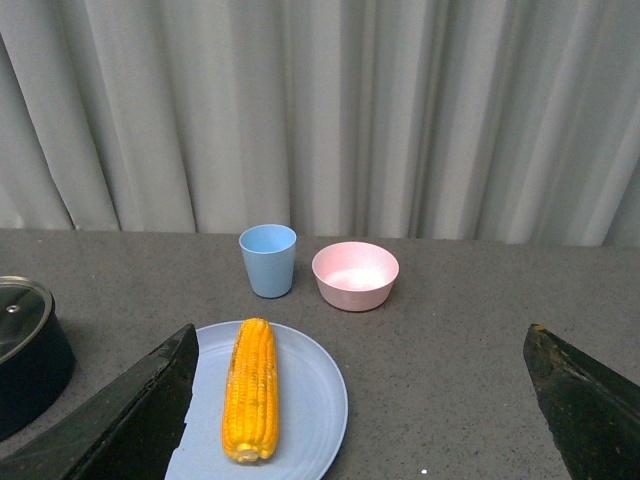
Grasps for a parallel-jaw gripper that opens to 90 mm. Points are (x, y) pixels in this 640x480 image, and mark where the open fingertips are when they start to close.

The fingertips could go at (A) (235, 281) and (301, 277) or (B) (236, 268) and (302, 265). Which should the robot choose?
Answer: B

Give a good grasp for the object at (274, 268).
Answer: [[238, 271], [303, 263]]

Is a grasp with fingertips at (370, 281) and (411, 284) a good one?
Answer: Yes

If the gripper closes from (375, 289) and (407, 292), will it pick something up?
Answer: Yes

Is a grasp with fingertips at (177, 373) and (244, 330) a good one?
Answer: No

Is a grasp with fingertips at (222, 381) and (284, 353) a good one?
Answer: Yes

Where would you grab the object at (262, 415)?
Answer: [[219, 389], [289, 383]]

